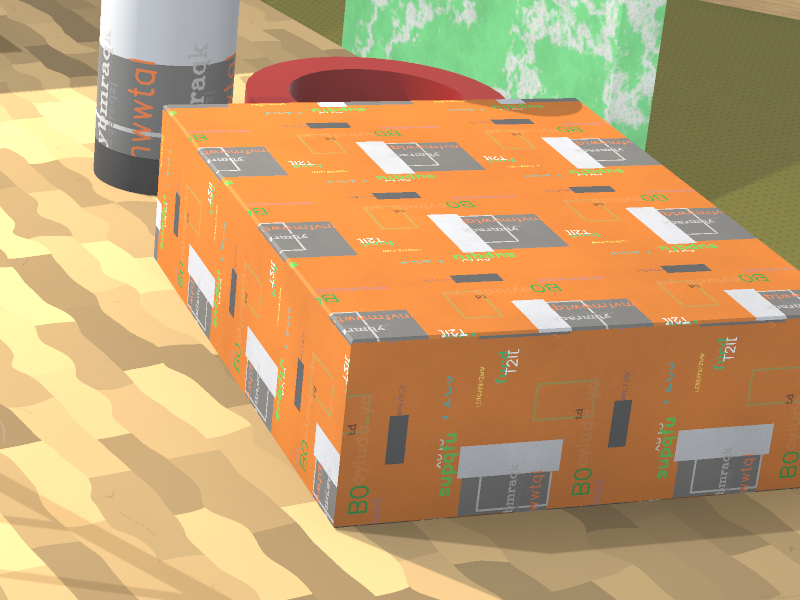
How far is pixel (439, 442) to the box at (479, 306) in millimeters? No need to be exact. Say it as you would aloud.
Answer:
Forty-two millimetres
Pixel (618, 348) to pixel (693, 78), how far in millimeters? No need to be exact. Say it as you would aloud.
Answer:
Two thousand eight hundred twelve millimetres
Is the box at (479, 306) less than 1300 millimetres from the camera? Return a boolean.
Answer:
True
